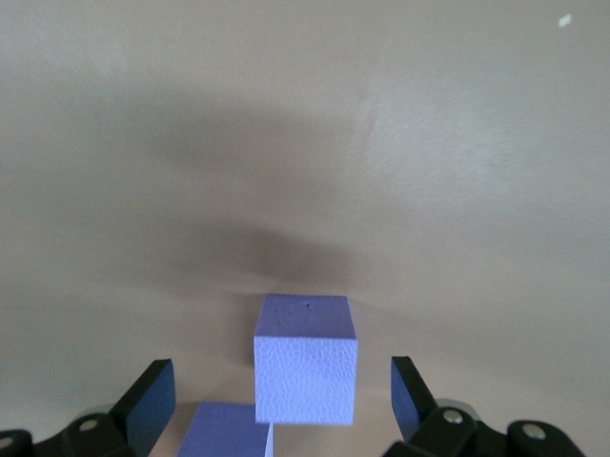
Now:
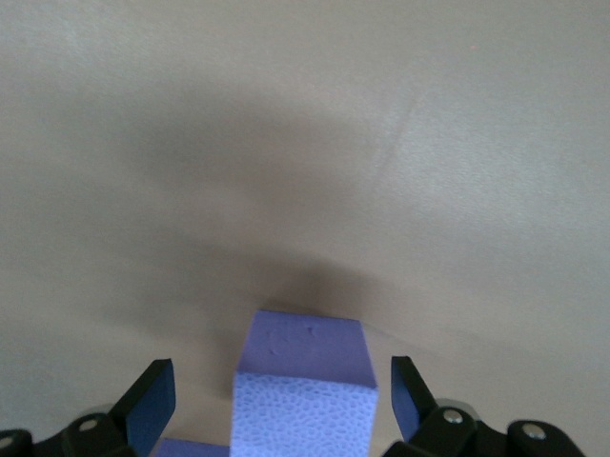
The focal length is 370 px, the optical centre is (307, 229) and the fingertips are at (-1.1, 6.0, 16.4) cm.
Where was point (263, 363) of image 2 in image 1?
[274, 331]
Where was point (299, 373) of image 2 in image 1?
[301, 335]
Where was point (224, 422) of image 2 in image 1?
[248, 385]
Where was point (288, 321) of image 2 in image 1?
[290, 300]
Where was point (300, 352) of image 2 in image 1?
[301, 322]
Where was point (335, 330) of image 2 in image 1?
[327, 305]
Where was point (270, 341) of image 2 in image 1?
[277, 315]
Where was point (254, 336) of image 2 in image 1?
[265, 313]
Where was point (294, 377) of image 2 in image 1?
[298, 338]
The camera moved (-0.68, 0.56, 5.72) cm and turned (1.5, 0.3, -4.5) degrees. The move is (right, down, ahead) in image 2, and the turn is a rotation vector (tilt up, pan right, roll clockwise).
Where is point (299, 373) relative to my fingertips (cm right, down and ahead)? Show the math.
Same point in image 1: (301, 335)
Lens distortion: small
With the camera's turn undone = (301, 335) rotated by (-1.5, -0.3, 4.5) degrees = (290, 345)
Disparity in y = 345 − 373 = -28 px
Pixels from centre = 345 − 229 = 116 px
Depth = (focal length × move down − pixels from centre × move ahead) ÷ disparity = (370 × 0.56 − 116 × 5.72) ÷ (-28) = (207.2 − 663.52) ÷ (-28) = -456.32 ÷ (-28) = 16.3 cm
Right of the camera = (x − centre x) × depth ÷ focal length = (299 − 307) × 16.3 ÷ 370 = -0.4 cm
Down from the camera = (y − centre y) × depth ÷ focal length = (373 − 229) × 16.3 ÷ 370 = 6.3 cm
From the fingertips = (right, down, depth) − fingertips = (-0.4, 6.3, 16.3) − (-1.1, 6.0, 16.4) = (0.7, 0.3, -0.1) cm
Between the fingers? yes
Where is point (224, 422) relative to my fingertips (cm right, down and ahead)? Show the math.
Same point in image 1: (248, 385)
Lens distortion: small
With the camera's turn undone = (248, 385) rotated by (-1.5, -0.3, 4.5) degrees = (233, 391)
Disparity in y = 391 − 422 = -31 px
Pixels from centre = 391 − 229 = 162 px
Depth = (focal length × move down − pixels from centre × move ahead) ÷ disparity = (370 × 0.56 − 162 × 5.72) ÷ (-31) = (207.2 − 926.64) ÷ (-31) = -719.44 ÷ (-31) = 23.2 cm
Right of the camera = (x − centre x) × depth ÷ focal length = (224 − 307) × 23.2 ÷ 370 = -5.2 cm
Down from the camera = (y − centre y) × depth ÷ focal length = (422 − 229) × 23.2 ÷ 370 = 12.1 cm
From the fingertips = (right, down, depth) − fingertips = (-5.2, 12.1, 23.2) − (-1.1, 6.0, 16.4) = (-4.1, 6.1, 6.8) cm
Between the fingers? no
